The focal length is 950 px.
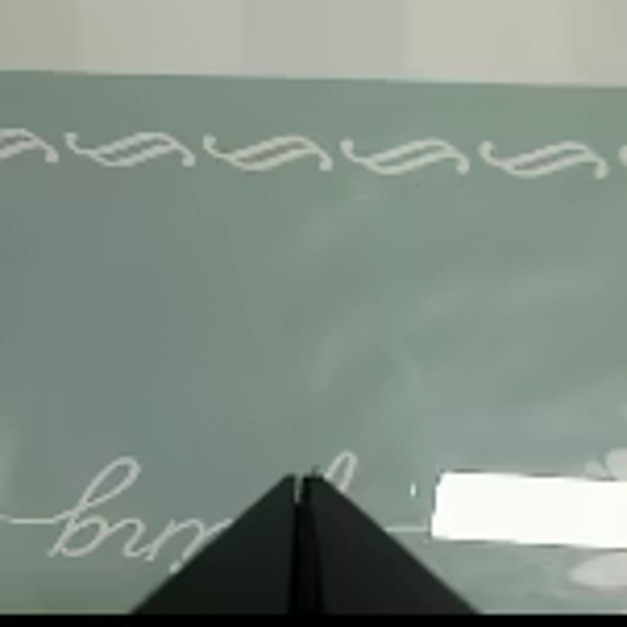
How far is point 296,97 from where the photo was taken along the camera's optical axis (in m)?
0.257

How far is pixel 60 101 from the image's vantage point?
0.258 metres

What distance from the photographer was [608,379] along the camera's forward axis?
0.284m

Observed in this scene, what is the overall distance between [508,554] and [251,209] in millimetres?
138

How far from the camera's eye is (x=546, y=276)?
273 mm

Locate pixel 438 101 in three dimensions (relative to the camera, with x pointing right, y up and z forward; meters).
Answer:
(0.033, 0.057, 0.256)

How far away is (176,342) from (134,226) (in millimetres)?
37

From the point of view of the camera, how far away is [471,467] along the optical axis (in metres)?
0.295

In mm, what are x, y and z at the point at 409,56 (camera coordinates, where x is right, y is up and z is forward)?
(25, 68, 252)

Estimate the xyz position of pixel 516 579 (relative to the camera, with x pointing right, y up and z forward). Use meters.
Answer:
(0.065, -0.086, 0.308)

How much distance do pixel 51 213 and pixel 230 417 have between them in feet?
0.264

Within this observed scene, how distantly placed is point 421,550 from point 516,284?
0.306ft

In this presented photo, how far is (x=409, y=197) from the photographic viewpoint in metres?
0.266

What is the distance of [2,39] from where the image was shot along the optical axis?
0.252 meters

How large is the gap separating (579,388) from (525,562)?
6.2cm

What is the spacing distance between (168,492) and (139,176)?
3.99 inches

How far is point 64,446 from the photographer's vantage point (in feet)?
0.970

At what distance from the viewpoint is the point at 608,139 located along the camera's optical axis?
0.259 m
